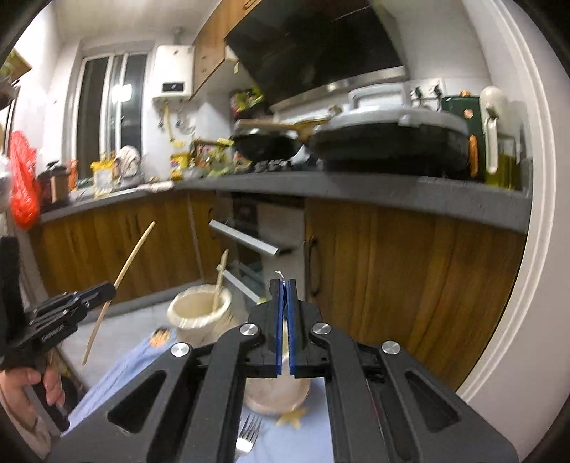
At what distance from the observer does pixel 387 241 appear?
337 millimetres

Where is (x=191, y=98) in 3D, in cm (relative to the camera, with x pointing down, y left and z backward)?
(-116.4, 77.8, -150.2)

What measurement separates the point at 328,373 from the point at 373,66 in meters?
1.003

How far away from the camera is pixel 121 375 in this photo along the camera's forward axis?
248mm

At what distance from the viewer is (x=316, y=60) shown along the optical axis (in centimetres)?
78.2

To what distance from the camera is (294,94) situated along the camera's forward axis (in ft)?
3.409

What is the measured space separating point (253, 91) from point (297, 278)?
1336mm

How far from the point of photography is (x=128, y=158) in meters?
1.246

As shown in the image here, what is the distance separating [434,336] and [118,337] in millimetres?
1462

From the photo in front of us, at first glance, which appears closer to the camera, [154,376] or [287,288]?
[154,376]

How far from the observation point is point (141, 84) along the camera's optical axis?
137.3cm

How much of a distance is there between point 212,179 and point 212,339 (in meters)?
0.714

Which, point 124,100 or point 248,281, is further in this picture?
point 124,100

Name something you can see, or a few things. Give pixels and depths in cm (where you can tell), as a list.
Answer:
- fork [247, 436]
- blue cloth [118, 373]: 24.8 cm

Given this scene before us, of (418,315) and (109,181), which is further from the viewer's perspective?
(109,181)

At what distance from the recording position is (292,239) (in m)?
0.548

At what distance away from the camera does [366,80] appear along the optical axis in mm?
712

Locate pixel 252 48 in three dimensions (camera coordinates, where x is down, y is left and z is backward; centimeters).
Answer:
(-102.8, 16.6, -88.6)
